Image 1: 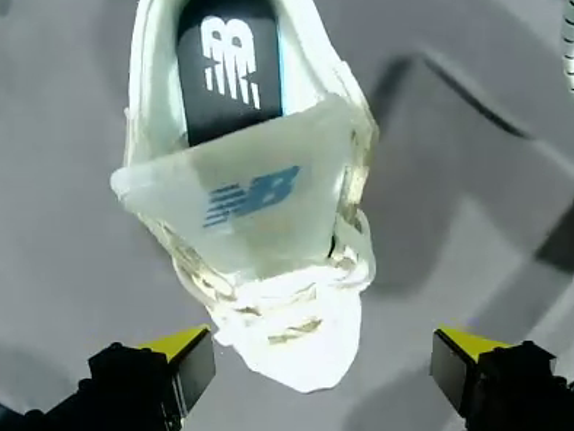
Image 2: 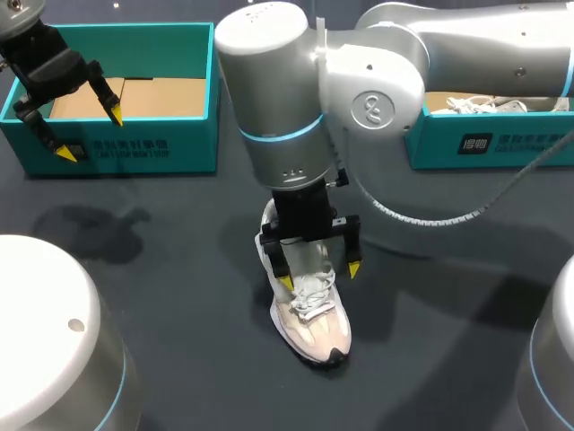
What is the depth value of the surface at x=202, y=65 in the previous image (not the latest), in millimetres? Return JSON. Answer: {"answer_mm": 156}
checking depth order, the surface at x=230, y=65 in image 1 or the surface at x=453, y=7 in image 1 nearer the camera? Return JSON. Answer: {"answer": "surface at x=230, y=65 in image 1"}
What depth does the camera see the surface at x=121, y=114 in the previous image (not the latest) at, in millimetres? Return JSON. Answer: {"answer_mm": 194}
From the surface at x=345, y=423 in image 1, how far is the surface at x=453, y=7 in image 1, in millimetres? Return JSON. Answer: {"answer_mm": 417}
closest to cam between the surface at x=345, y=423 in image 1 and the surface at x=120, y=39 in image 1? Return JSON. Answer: {"answer": "surface at x=120, y=39 in image 1"}
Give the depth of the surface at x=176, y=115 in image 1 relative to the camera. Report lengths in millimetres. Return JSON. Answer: {"answer_mm": 158}
